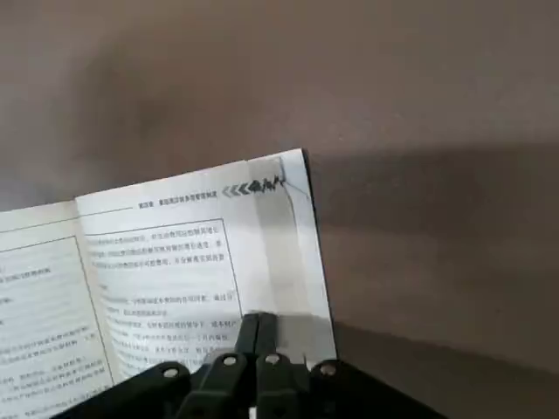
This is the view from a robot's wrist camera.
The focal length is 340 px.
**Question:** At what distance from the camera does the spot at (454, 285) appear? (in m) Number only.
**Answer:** 0.115

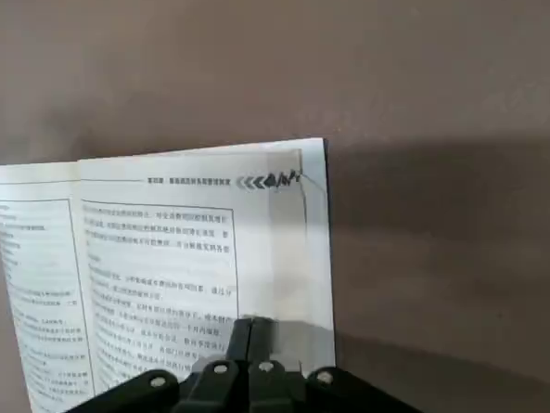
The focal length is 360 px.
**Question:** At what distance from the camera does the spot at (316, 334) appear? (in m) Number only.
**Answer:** 0.143

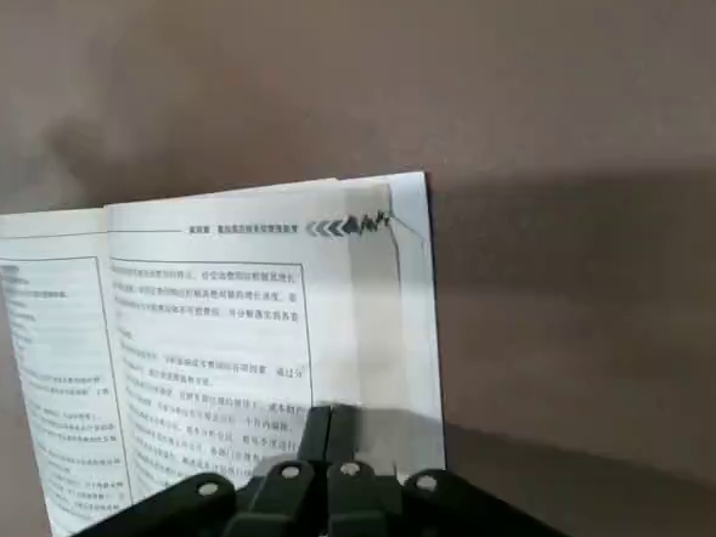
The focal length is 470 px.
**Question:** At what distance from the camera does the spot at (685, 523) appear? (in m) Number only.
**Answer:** 0.109

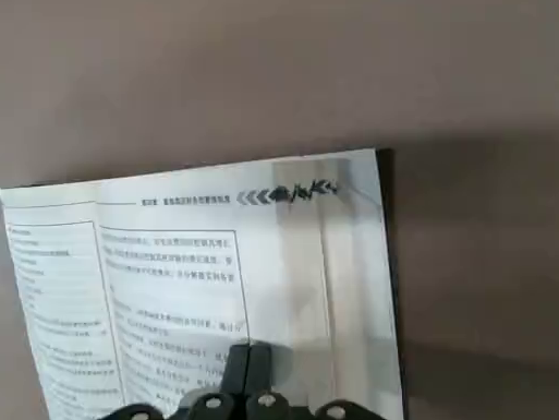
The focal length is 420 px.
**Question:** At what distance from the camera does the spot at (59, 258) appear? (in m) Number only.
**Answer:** 0.255

